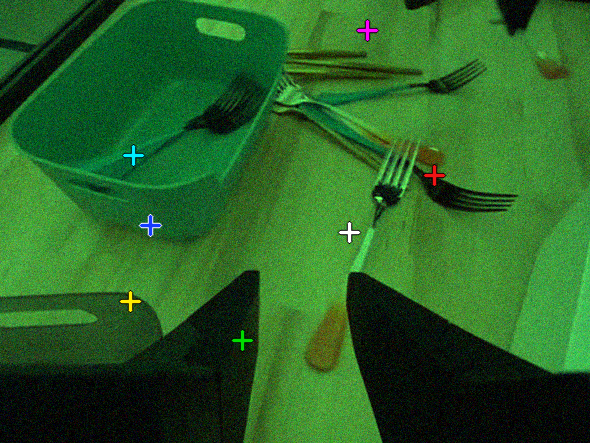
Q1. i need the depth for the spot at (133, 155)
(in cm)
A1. 31.6cm

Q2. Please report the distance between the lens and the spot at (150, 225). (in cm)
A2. 27.7cm

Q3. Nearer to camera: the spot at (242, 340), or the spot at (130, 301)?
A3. the spot at (242, 340)

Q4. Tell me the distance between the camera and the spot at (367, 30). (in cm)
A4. 48.1cm

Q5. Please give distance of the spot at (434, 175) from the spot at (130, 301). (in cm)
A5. 27.1cm

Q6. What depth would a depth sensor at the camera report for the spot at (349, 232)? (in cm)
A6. 31.2cm

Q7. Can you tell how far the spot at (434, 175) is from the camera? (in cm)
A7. 35.1cm

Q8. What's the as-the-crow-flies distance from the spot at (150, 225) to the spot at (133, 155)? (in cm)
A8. 7.4cm

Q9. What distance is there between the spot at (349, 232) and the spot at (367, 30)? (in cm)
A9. 29.4cm

